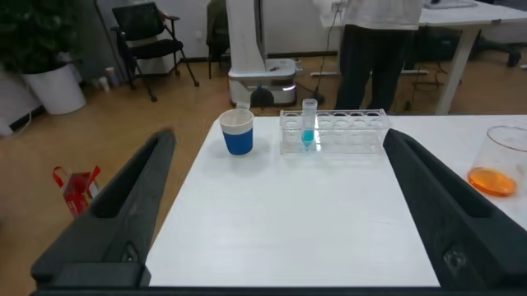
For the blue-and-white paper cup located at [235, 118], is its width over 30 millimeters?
yes
